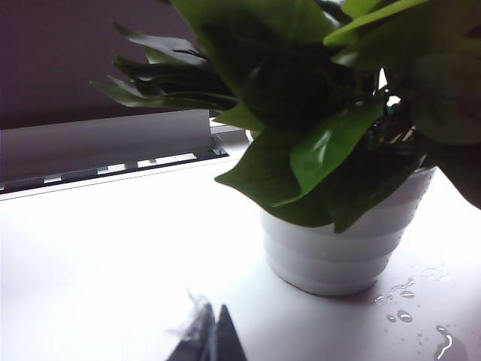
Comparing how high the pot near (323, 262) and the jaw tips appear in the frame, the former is higher.
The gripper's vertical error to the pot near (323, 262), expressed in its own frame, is 11 centimeters down.
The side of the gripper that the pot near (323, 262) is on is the right.
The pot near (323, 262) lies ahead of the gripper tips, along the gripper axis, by 15 centimeters.
